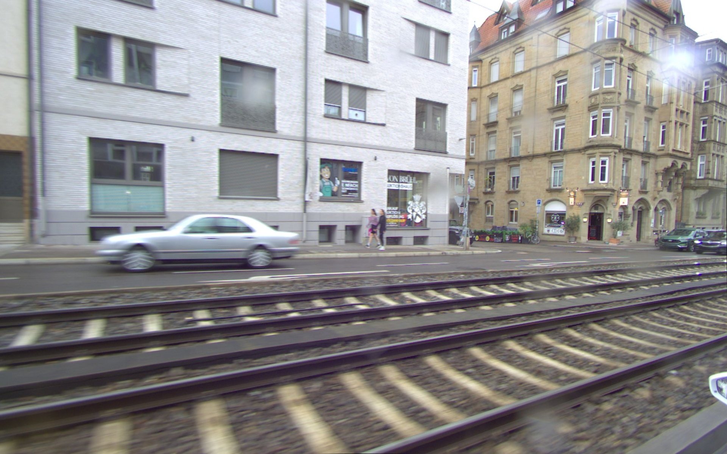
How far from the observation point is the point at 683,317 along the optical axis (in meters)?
6.37

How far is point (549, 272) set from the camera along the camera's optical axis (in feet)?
34.5

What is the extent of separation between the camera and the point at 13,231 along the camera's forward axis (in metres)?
11.7

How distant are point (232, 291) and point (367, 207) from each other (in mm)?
11731

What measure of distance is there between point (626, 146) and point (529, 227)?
9.58 m

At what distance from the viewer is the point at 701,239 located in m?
23.8

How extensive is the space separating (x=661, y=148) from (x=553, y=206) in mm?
10181

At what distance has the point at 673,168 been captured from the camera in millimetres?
34288

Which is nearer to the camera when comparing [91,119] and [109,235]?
[91,119]

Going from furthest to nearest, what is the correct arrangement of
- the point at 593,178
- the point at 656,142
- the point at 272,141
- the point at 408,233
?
the point at 656,142 > the point at 593,178 > the point at 408,233 > the point at 272,141

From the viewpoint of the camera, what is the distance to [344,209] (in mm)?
17251

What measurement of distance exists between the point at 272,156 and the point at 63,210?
7.24 m

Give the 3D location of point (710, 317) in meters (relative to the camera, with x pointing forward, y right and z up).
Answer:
(6.48, 5.98, -1.46)

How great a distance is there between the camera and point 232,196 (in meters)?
14.7

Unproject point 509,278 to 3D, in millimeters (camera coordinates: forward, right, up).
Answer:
(9538, 3653, -1197)

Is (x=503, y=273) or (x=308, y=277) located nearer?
(x=308, y=277)

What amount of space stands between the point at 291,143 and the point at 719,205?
50.0 metres

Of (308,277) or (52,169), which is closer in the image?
(308,277)

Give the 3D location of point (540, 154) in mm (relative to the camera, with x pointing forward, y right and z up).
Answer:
(32888, 15363, 6340)

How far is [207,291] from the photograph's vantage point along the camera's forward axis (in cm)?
641

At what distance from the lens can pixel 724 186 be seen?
1640 inches

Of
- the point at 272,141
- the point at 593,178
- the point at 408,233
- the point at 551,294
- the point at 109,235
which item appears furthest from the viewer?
the point at 593,178

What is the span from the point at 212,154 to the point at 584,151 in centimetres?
2765
